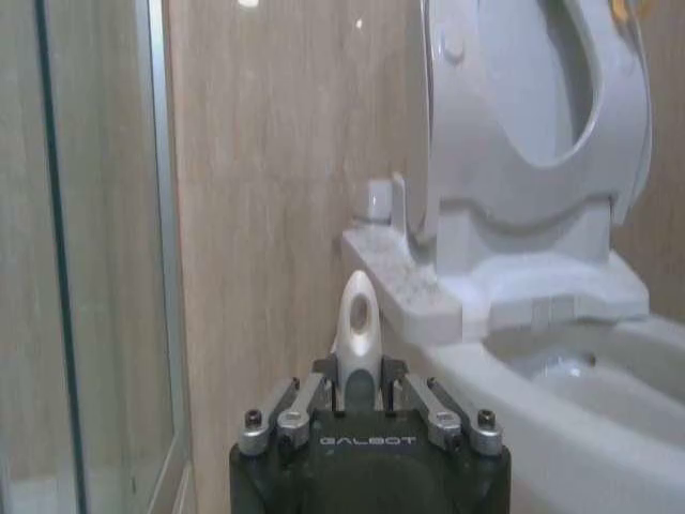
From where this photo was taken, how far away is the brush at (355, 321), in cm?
20.3 centimetres
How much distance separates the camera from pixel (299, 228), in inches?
30.2 inches
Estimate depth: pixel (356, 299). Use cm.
20.5 centimetres
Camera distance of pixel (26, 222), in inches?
13.0 inches
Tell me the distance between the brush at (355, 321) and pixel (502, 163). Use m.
0.390 metres
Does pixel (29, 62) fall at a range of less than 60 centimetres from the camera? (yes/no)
Yes
